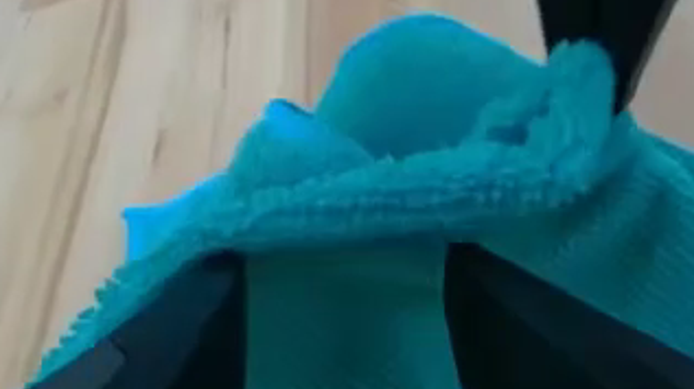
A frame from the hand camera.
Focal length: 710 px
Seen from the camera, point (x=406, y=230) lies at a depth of 0.10 metres.
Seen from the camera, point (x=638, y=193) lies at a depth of 0.13 metres.
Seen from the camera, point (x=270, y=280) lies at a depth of 0.11 metres.
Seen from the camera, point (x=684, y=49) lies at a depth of 0.20 metres.
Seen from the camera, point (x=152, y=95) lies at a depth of 0.25 metres.
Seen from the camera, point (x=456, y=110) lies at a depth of 0.14 metres.
